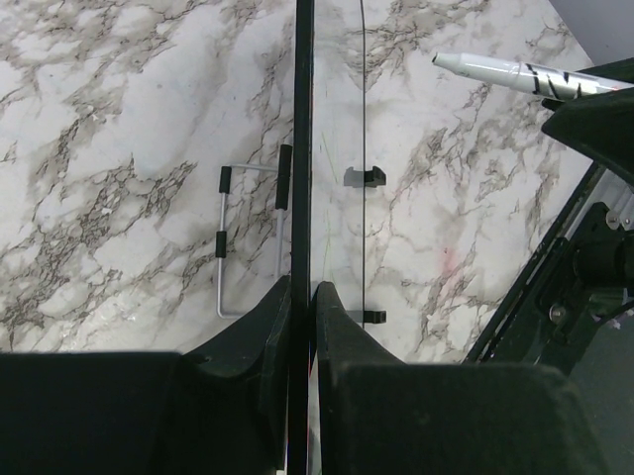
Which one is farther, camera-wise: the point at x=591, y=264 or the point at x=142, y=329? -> the point at x=591, y=264
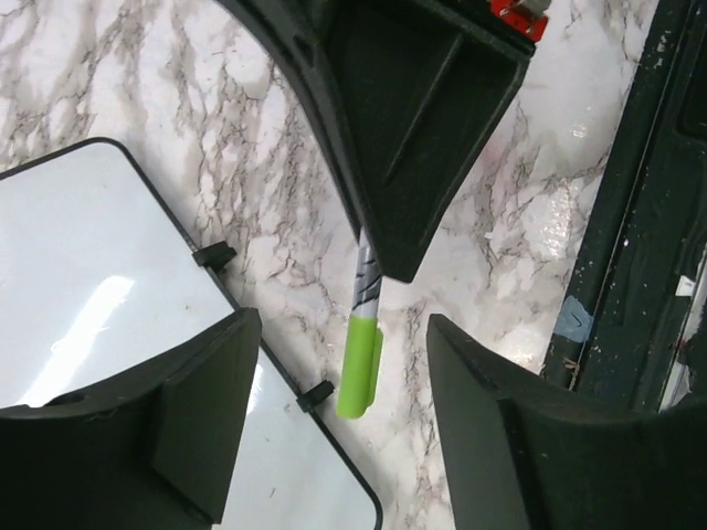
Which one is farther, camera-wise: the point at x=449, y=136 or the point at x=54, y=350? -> the point at x=54, y=350
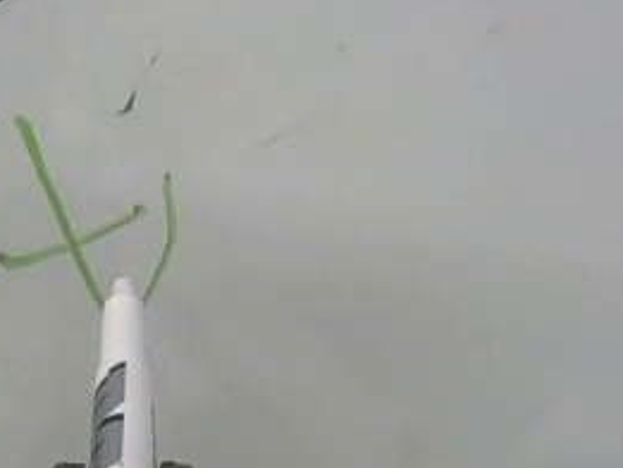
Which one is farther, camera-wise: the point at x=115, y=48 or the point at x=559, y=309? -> the point at x=559, y=309
